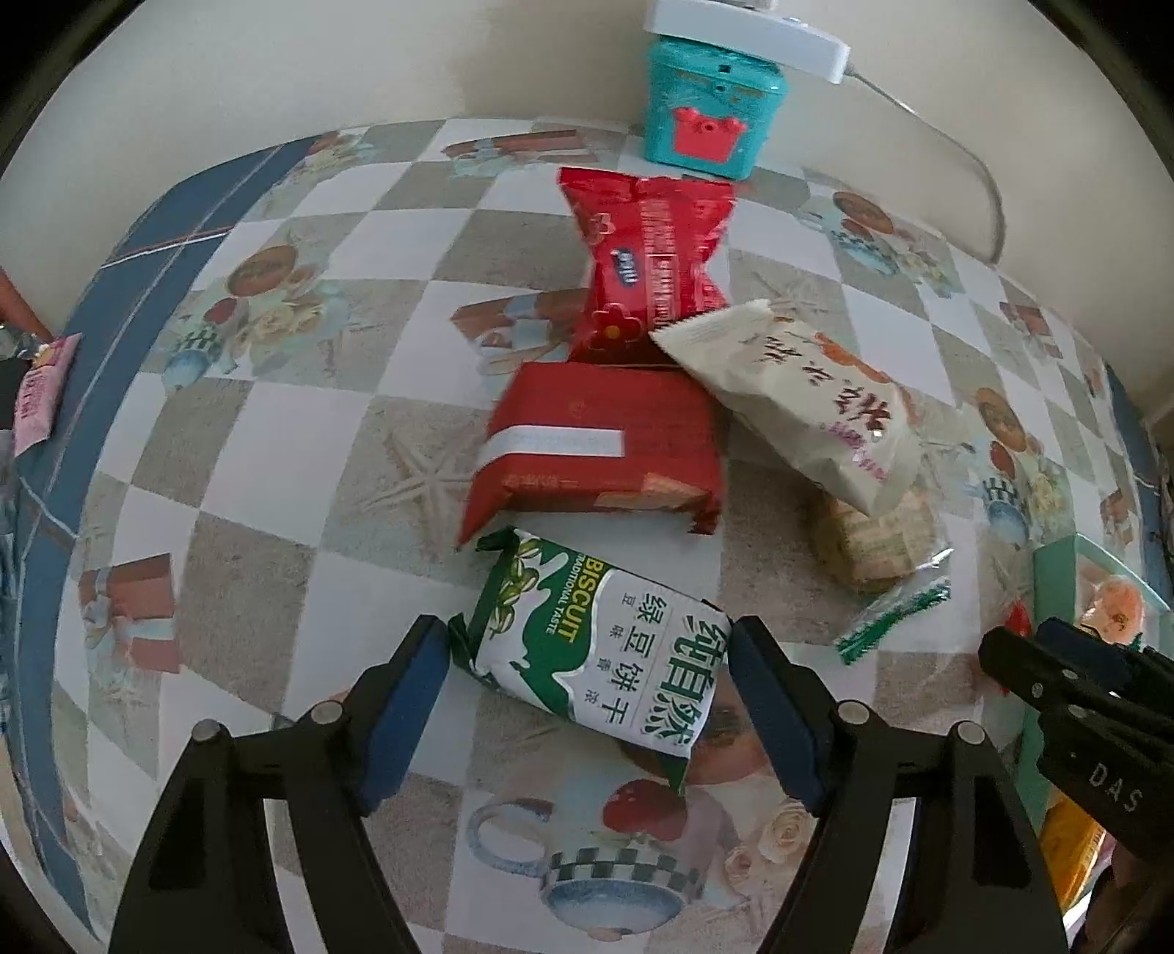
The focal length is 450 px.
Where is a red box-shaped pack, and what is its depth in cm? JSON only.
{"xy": [595, 448], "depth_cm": 12.2}
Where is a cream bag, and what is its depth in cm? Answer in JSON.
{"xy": [808, 397], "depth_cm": 11.5}
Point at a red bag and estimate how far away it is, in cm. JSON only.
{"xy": [646, 265], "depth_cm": 12.9}
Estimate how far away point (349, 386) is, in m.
0.155
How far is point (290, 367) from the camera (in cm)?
15.7
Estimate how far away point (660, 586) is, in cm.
11.3
